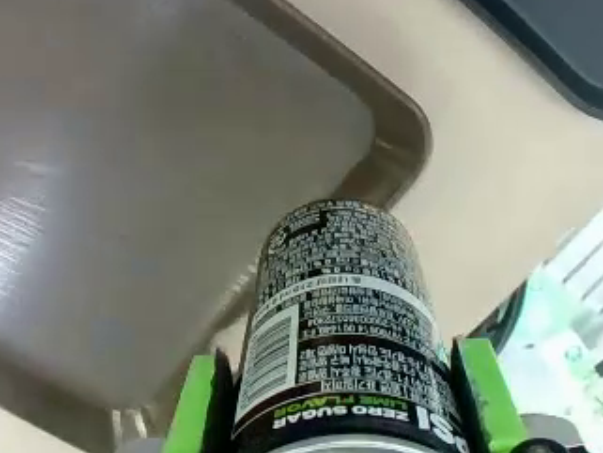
Please give distance of the point at column 213, row 38 from the point at column 568, row 49. (in metres) A rough figure will do.
0.17 m
How far from the camera would you say the point at column 451, row 374 is in metres? A rough figure will do.
0.14 m
Nearer to camera: the point at column 500, row 265, or the point at column 213, row 38?
The point at column 213, row 38
Give the depth of the point at column 154, row 222 relative to the camera. (in metres) A rough figure will do.
0.34 m
What's the spatial distance between the point at column 500, row 265 and the point at column 154, row 222 in metres? A rough figure will do.
0.19 m
The point at column 451, row 374 from the point at column 425, row 200, distance in metres? A rough figure will do.
0.22 m
